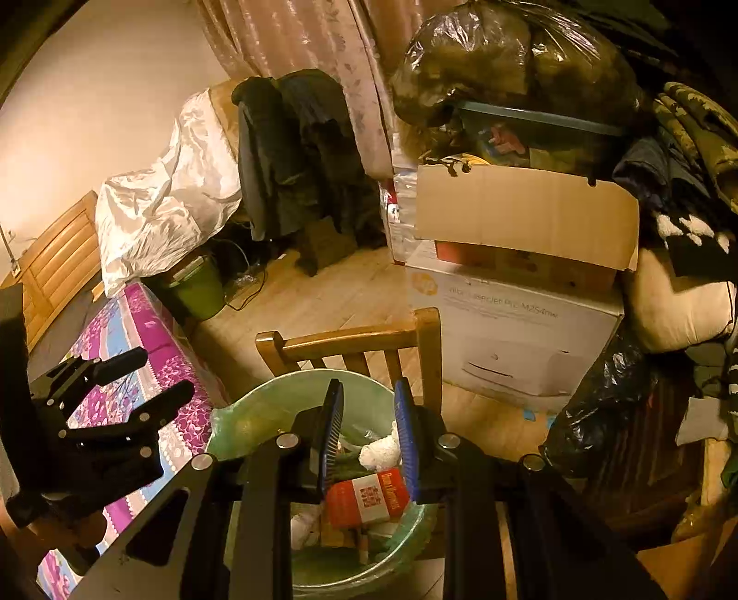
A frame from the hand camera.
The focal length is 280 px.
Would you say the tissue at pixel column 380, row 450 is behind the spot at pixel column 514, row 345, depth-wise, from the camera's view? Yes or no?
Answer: no
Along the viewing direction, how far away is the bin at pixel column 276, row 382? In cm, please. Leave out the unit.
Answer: 31.9
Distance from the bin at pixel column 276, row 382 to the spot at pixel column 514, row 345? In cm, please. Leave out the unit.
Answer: 52.4
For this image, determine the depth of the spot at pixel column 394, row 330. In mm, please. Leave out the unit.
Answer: 367
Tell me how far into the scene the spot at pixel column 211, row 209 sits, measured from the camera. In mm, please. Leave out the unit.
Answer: 1185
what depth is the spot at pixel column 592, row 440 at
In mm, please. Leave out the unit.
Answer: 405
